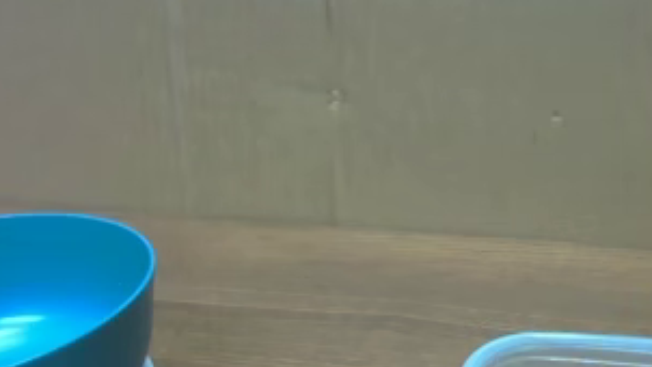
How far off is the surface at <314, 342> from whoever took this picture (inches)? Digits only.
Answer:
18.5
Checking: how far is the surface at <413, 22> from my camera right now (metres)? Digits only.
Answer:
0.582
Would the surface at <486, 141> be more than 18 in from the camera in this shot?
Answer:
yes
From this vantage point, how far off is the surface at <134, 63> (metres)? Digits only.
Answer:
0.666
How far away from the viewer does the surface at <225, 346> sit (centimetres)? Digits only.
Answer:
47.2
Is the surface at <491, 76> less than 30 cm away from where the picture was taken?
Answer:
no
